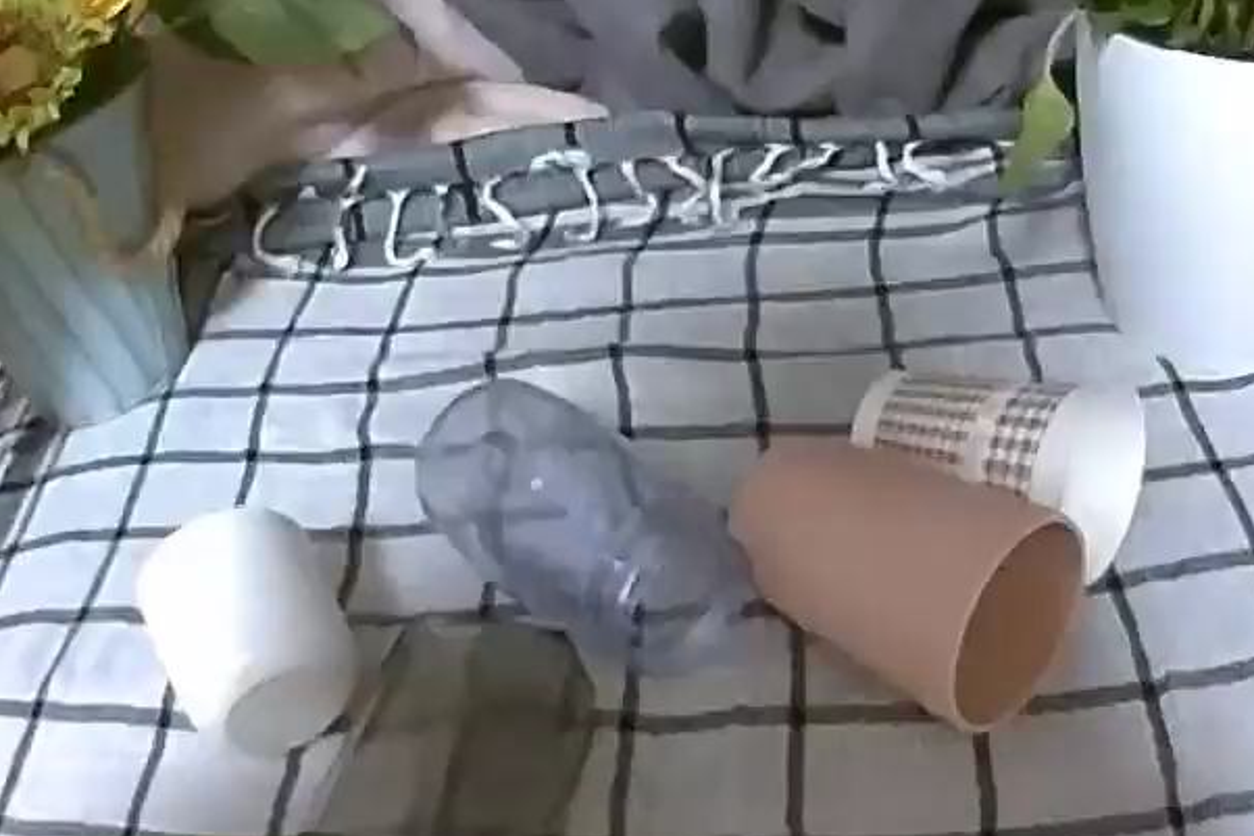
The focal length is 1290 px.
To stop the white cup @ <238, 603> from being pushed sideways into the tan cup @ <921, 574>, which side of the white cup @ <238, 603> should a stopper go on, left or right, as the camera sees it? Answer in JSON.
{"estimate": "right"}
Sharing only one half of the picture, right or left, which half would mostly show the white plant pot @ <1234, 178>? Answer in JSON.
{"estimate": "right"}
